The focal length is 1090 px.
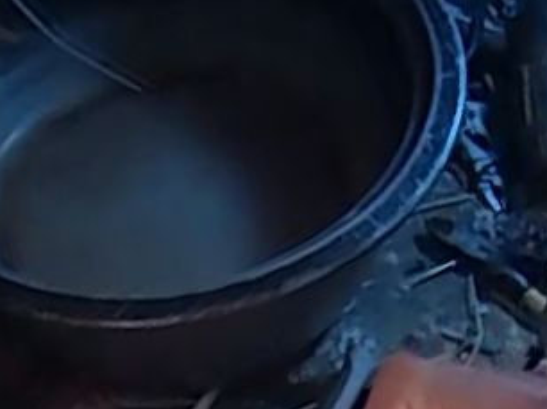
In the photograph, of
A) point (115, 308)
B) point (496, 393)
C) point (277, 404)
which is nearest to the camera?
point (496, 393)

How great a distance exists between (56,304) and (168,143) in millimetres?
241

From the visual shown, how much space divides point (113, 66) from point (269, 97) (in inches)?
4.44

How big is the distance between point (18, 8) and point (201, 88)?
14.1 cm

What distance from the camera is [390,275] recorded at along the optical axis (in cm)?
75.5

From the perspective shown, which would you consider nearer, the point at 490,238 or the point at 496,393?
the point at 496,393

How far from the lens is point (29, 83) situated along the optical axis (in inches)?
31.67

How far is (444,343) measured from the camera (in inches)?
28.97

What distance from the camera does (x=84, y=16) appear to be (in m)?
0.75

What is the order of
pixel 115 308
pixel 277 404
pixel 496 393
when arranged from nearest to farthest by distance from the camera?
pixel 496 393 → pixel 115 308 → pixel 277 404

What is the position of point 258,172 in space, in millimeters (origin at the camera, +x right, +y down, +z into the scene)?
(-11, -23, 786)

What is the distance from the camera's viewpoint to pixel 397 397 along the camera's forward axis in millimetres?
411

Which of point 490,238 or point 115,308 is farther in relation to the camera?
point 490,238

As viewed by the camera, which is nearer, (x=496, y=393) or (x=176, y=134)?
(x=496, y=393)

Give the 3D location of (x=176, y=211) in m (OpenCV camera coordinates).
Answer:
(-0.069, 0.005, 0.774)

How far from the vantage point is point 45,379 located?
27.08 inches

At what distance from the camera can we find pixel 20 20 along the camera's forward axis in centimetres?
73.9

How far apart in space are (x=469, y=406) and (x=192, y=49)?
42.4cm

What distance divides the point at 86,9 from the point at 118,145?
0.334 ft

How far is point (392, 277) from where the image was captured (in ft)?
2.48

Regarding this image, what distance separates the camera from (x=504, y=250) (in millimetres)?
783

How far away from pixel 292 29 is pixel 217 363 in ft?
0.77

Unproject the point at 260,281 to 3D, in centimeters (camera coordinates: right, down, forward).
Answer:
(-0.7, 3.8, 55.7)
